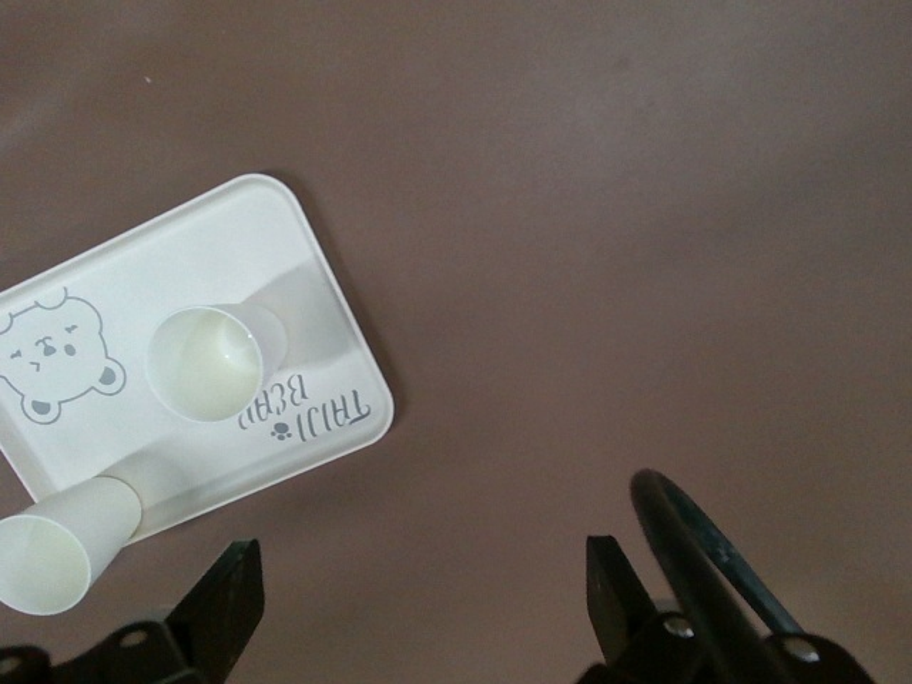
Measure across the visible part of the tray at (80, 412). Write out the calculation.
Real size ≈ 22.0 cm
Edges: (109, 241), (234, 499)
Size in the image = √((234 − 109)² + (499 − 241)²) = 287 px
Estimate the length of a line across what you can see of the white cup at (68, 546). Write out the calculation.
Real size ≈ 7.0 cm
Edges: (45, 499), (88, 587)
Size in the image = √((88 − 45)² + (587 − 499)²) = 98 px
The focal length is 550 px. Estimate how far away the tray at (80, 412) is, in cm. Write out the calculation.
Distance from the camera = focal length × real size / size in the image = 550 × 22.0 / 287 = 42.2 cm
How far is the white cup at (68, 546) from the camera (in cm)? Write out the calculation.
Distance from the camera = focal length × real size / size in the image = 550 × 7.0 / 98 = 39.3 cm
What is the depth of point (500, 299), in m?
0.418
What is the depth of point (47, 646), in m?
0.490
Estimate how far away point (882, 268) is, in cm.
40.9
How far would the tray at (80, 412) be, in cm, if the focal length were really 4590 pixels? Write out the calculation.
Distance from the camera = focal length × real size / size in the image = 4590 × 22.0 / 287 = 351.8 cm
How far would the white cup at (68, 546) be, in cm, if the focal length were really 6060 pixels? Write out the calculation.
Distance from the camera = focal length × real size / size in the image = 6060 × 7.0 / 98 = 432.9 cm
